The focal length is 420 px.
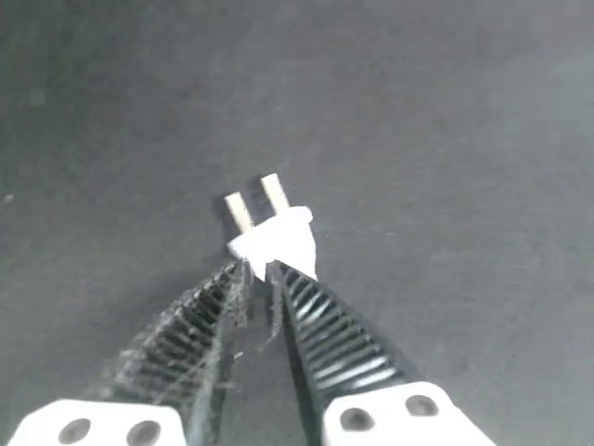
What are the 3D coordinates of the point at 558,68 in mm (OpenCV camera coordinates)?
(105, -58, 166)

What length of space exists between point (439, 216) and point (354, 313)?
0.077 meters

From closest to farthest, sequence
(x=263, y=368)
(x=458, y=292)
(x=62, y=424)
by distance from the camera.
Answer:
1. (x=62, y=424)
2. (x=263, y=368)
3. (x=458, y=292)

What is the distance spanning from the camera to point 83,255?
0.403ft

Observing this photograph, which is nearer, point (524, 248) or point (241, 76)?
point (241, 76)

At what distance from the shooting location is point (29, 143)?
0.367 ft

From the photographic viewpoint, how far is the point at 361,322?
0.099 meters

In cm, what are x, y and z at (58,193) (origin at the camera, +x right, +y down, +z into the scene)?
(-6.4, -0.6, 11.7)

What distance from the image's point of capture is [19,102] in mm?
109

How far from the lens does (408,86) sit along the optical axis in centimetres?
14.5

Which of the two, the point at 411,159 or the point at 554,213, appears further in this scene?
the point at 554,213

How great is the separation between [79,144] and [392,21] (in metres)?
0.103

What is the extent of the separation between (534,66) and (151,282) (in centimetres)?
15.9

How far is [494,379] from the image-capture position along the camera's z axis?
196 millimetres

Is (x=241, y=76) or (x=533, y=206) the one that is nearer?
(x=241, y=76)

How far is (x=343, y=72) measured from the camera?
136mm

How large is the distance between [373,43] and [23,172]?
110 millimetres

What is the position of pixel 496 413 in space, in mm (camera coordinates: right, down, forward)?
(98, 93, 202)

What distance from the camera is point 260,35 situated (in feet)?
0.410

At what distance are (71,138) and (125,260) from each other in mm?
38

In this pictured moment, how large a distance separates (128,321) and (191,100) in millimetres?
70

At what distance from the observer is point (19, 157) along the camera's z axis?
11.2 centimetres

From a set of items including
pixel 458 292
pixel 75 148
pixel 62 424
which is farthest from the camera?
pixel 458 292
